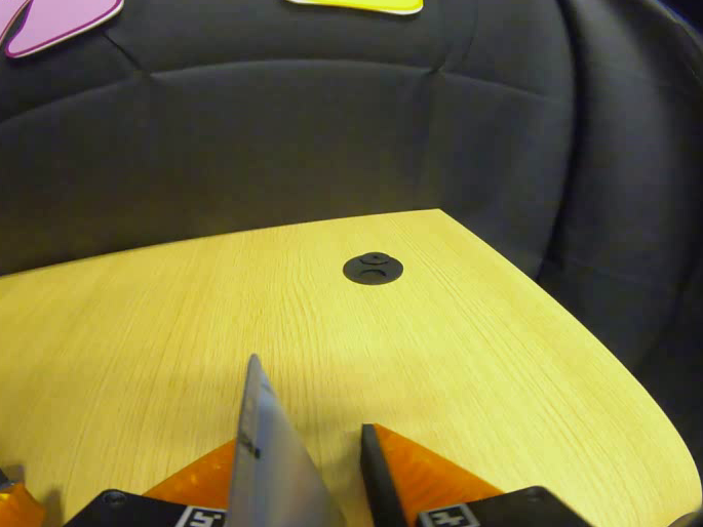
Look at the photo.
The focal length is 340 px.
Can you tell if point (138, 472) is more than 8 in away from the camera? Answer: No.
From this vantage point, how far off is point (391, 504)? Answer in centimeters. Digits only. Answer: 7.6
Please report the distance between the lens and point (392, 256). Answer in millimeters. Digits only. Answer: 317
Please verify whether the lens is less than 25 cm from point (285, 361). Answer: Yes.
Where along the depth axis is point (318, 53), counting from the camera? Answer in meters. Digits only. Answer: 0.267
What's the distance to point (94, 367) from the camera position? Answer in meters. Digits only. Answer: 0.179
